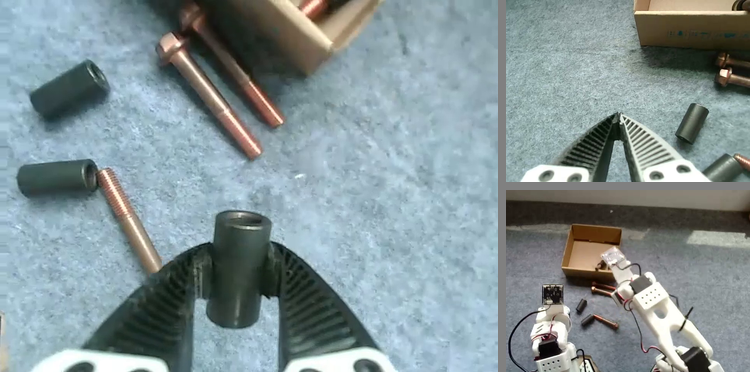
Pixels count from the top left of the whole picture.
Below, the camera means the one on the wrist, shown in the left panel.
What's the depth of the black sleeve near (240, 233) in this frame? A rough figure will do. 0.11 metres
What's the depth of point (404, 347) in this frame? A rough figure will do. 0.20 metres
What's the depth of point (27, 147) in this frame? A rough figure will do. 0.19 metres
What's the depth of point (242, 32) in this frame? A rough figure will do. 0.18 metres
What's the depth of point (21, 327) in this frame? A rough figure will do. 0.20 metres
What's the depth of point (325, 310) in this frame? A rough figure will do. 0.09 metres
